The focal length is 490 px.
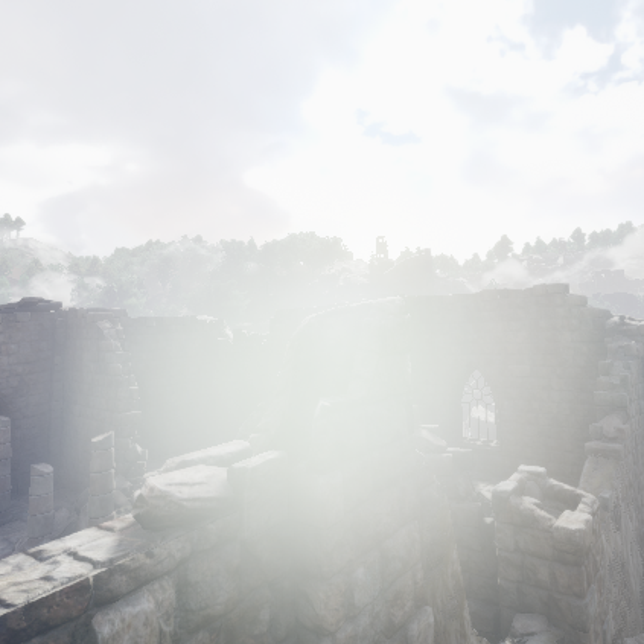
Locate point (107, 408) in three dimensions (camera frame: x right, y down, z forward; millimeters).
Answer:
(-7490, 3005, 18404)

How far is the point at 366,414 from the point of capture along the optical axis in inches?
156

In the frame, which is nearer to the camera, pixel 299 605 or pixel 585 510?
pixel 299 605

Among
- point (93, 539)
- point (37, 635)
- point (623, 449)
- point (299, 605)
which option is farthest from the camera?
point (623, 449)

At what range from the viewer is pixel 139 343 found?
23.9m

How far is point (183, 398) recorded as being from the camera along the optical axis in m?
25.5

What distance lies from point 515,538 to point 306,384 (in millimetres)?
5471

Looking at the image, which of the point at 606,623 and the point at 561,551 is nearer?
the point at 561,551

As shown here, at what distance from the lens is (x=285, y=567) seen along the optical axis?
3666 mm

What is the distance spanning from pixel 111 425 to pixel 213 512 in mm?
16443

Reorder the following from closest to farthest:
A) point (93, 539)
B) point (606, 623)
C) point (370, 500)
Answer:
point (93, 539) < point (370, 500) < point (606, 623)

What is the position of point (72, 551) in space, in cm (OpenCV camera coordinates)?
(-138, 128, 302)

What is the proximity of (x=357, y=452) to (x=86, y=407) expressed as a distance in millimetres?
18216

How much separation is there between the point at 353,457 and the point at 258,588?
41.2 inches

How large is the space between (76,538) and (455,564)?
3.86 meters

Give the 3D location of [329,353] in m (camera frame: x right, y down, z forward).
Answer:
(0.10, 0.31, 4.88)

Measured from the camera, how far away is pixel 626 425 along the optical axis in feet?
41.8

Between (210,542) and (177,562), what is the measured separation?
9.0 inches

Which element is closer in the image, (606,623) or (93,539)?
(93,539)

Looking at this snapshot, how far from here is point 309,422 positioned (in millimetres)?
4703

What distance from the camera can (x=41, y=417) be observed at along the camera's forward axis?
20.9 meters

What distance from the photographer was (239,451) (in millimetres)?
3978

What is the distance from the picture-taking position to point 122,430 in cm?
1780
